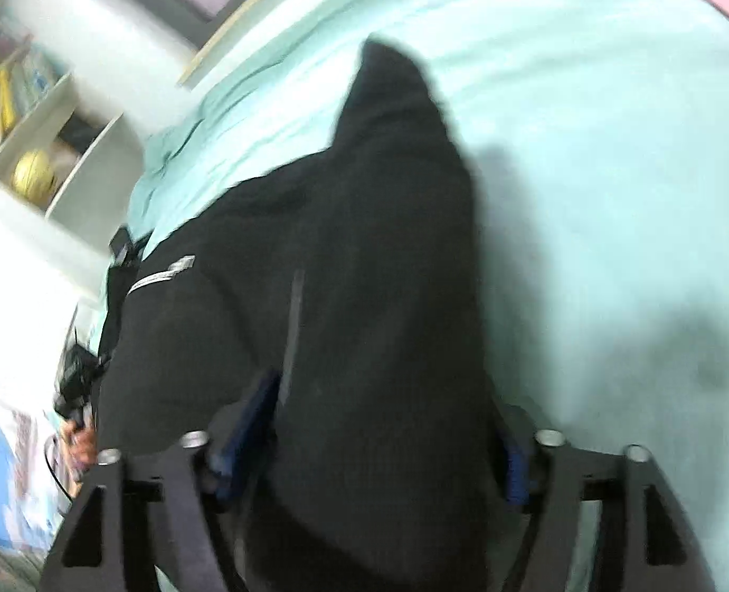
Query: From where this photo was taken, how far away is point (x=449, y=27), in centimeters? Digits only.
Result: 27
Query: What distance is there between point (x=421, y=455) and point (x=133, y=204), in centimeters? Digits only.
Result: 121
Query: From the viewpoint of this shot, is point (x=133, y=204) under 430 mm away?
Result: Nope
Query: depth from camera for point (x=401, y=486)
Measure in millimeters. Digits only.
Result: 72
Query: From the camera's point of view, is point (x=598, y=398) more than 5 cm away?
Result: Yep
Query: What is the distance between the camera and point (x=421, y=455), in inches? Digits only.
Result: 3
